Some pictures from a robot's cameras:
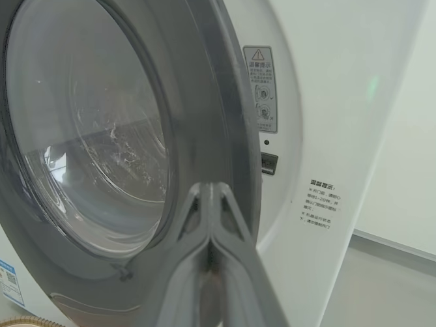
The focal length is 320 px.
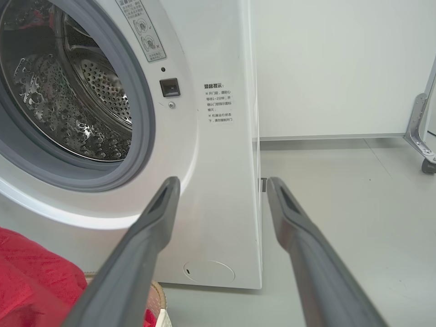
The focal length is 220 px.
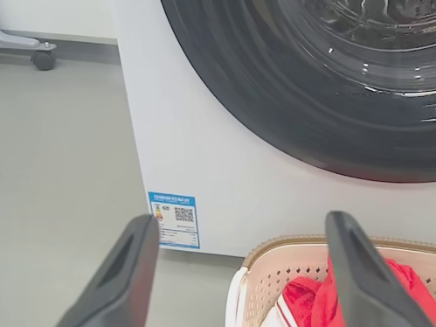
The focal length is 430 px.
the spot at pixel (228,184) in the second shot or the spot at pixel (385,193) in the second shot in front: the spot at pixel (228,184) in the second shot
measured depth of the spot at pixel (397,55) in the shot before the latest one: 65 cm
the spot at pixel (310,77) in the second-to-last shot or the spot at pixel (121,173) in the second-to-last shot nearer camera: the spot at pixel (121,173) in the second-to-last shot
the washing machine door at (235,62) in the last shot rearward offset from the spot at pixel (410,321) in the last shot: 32 cm
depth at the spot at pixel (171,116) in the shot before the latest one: 27 cm
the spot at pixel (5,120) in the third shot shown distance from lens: 87 cm
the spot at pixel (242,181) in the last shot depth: 50 cm
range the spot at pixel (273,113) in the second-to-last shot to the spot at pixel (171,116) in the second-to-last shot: 63 cm
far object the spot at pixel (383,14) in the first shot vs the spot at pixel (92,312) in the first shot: the spot at pixel (92,312) in the first shot
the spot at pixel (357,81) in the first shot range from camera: 23 cm
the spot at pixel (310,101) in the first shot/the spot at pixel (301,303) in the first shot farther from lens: the spot at pixel (301,303) in the first shot
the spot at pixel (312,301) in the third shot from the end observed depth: 32 cm
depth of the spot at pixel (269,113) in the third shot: 40 cm
